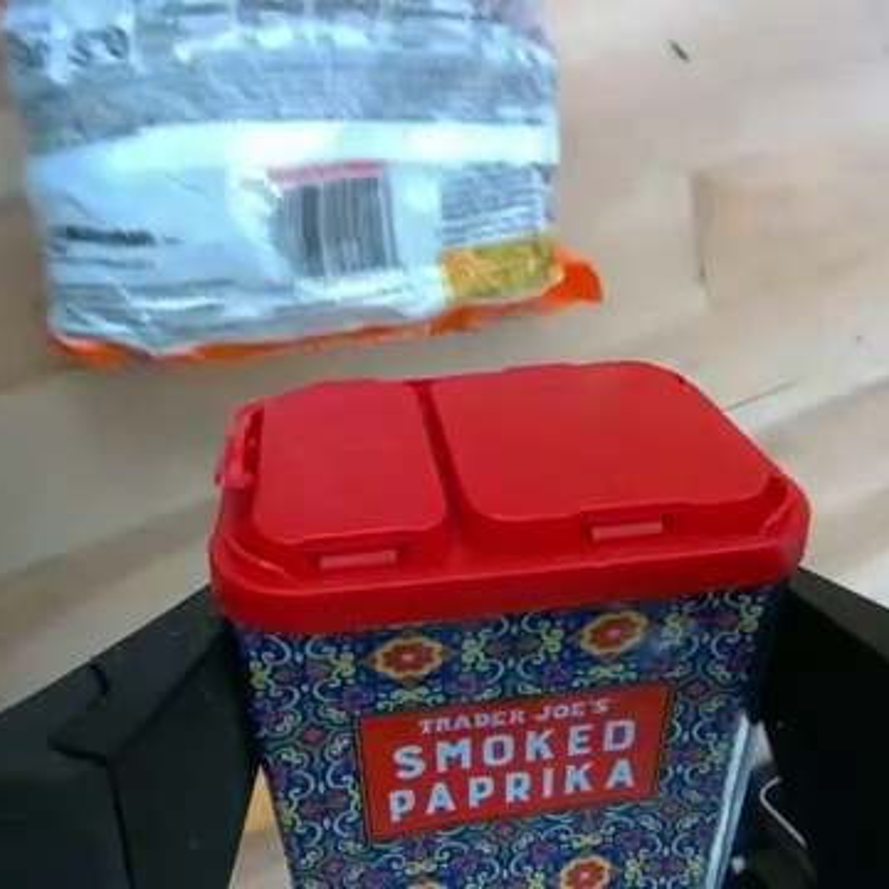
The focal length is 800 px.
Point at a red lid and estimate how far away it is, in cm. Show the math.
Position in the image: (556, 485)
Opposite edges: (219, 518), (775, 465)
Size in the image = √((775 - 219)² + (518 - 465)²) = 559 px
Real size ≈ 6.0 cm
Distance from the camera = focal length × real size / size in the image = 800 × 6.0 / 559 = 8.6 cm
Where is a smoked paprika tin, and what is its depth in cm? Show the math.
Position in the image: (507, 544)
Opposite edges: (235, 626), (771, 626)
Size in the image = 771 - 235 = 536 px
Real size ≈ 5.7 cm
Distance from the camera = focal length × real size / size in the image = 800 × 5.7 / 536 = 8.5 cm
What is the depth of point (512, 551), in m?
0.081
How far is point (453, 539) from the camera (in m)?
0.083
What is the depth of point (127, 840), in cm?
6.1
